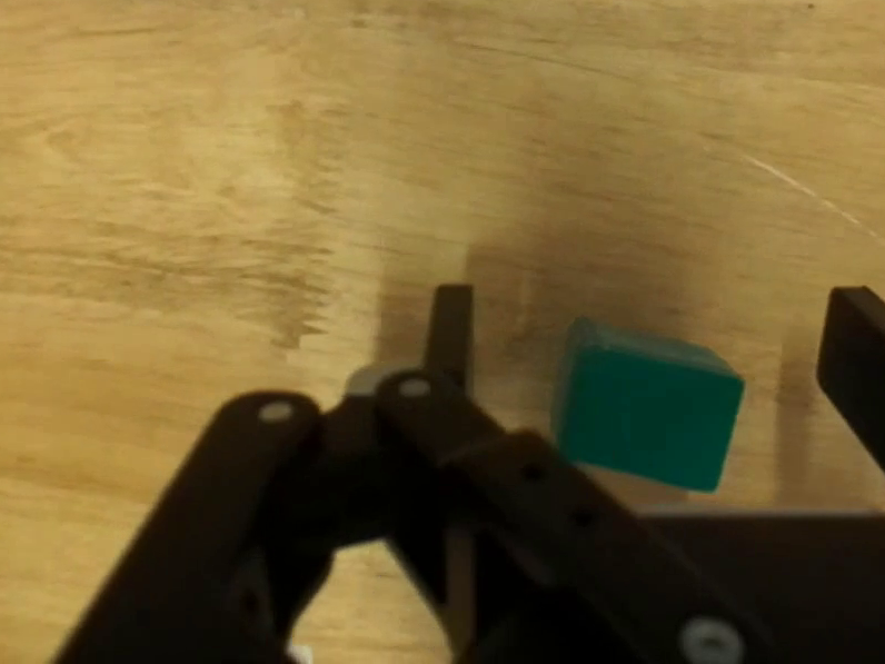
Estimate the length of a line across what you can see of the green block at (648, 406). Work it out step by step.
Real span: about 3.6 cm
Opposite edges: (558, 385), (733, 427)
Apparent span = sqrt((733 - 558)^2 + (427 - 385)^2) = 180 px
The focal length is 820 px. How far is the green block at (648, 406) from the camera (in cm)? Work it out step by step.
Depth = focal length * real span / apparent span = 820 * 3.6 / 180 = 16.4 cm
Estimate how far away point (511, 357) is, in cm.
19.3
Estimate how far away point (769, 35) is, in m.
0.185
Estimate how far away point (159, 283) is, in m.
0.196
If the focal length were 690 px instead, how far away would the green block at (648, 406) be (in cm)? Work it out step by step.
Depth = focal length * real span / apparent span = 690 * 3.6 / 180 = 13.8 cm
